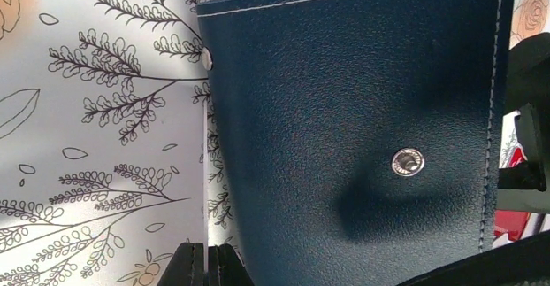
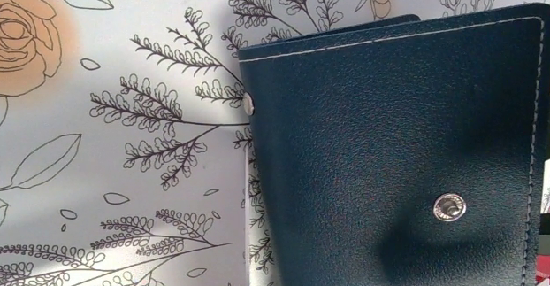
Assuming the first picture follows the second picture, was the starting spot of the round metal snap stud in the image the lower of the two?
yes
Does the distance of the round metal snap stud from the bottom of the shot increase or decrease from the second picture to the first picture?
increase
